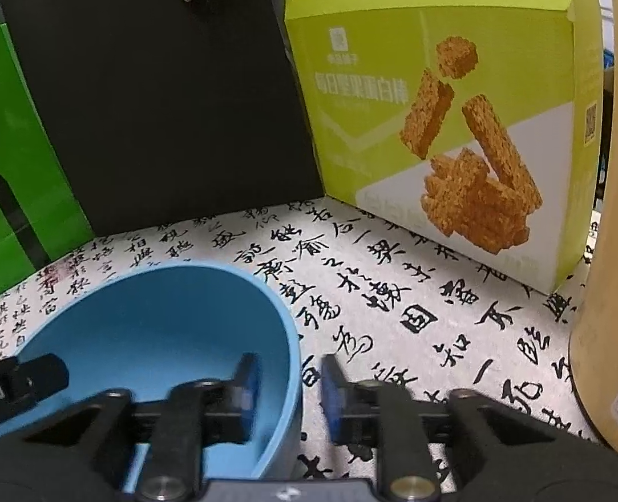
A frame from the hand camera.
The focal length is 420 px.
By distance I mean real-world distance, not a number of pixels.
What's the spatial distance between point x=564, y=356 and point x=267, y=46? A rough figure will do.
around 30 centimeters
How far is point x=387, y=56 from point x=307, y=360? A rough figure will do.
around 19 centimeters
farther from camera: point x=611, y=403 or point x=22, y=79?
point x=22, y=79
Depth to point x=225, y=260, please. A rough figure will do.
around 34 centimeters
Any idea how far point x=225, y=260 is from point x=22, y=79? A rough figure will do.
around 29 centimeters
